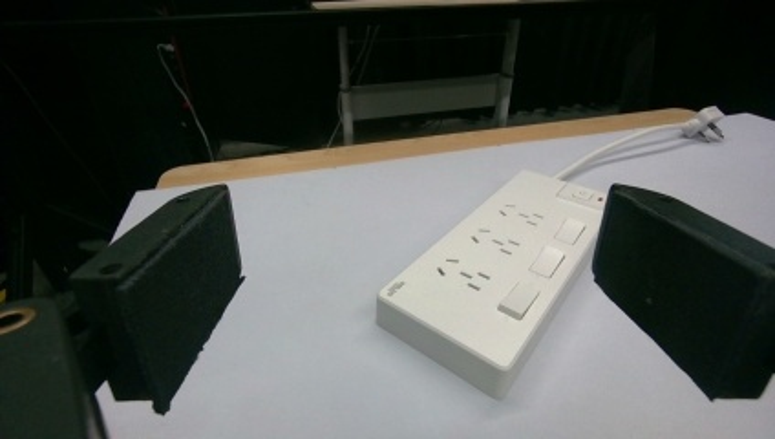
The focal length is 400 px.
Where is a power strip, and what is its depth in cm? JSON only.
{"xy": [468, 304], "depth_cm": 23.6}
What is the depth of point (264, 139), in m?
2.02
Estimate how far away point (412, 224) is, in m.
0.35
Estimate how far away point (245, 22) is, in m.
1.04
